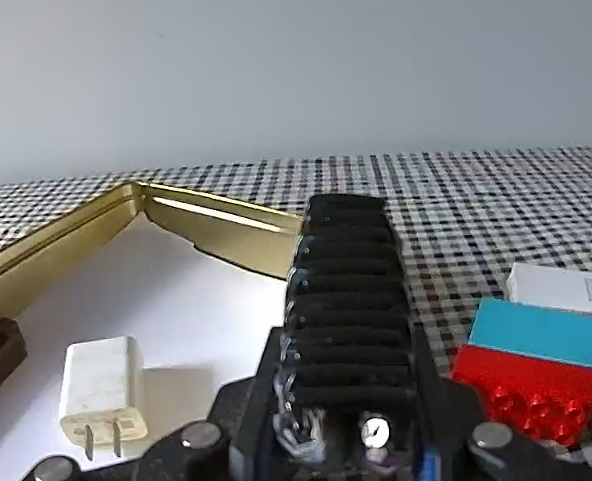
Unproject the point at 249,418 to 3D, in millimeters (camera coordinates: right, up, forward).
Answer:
(-9, -31, 82)

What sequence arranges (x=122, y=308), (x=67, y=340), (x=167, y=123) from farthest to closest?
(x=167, y=123) > (x=122, y=308) > (x=67, y=340)

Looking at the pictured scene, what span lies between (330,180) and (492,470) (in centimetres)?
37.6

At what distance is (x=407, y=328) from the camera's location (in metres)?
0.093

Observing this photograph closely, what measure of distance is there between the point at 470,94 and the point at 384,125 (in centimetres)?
9.6

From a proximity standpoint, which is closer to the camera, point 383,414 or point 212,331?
point 383,414

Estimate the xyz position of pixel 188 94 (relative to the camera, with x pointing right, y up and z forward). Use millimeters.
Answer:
(-109, 143, 462)

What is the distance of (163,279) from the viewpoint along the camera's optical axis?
0.288 metres

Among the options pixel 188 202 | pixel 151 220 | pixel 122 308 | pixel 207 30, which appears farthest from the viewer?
pixel 207 30

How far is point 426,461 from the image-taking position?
0.073m

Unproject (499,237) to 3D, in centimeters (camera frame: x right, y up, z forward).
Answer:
(14.3, 0.1, 32.5)

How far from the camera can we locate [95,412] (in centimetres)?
17.5

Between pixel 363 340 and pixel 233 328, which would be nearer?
pixel 363 340

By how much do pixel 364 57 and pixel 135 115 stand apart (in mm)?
237

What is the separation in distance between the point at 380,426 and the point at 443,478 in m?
0.013

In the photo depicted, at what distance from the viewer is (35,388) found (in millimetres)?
209

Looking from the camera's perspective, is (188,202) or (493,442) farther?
(188,202)

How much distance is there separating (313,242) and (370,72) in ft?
1.258

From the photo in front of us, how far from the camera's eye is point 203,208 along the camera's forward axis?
0.967ft

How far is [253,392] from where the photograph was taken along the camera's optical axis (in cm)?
8.8

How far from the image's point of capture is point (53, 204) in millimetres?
424

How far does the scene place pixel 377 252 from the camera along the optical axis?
0.359 feet

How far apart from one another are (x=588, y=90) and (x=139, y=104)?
0.485 meters
